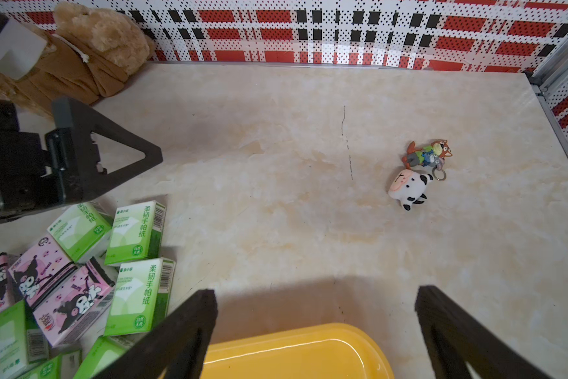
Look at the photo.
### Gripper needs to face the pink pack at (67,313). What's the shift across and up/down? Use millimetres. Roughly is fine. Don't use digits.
Left by two hundred ninety-one millimetres; down by one hundred fifty-seven millimetres.

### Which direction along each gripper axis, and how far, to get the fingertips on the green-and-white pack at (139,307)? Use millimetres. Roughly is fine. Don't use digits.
Left by two hundred nine millimetres; down by one hundred fifty-six millimetres; forward by one hundred seven millimetres.

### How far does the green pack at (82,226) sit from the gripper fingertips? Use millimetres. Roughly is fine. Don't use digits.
Three hundred eighty-nine millimetres.

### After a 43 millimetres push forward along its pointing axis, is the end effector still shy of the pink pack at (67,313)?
Yes.

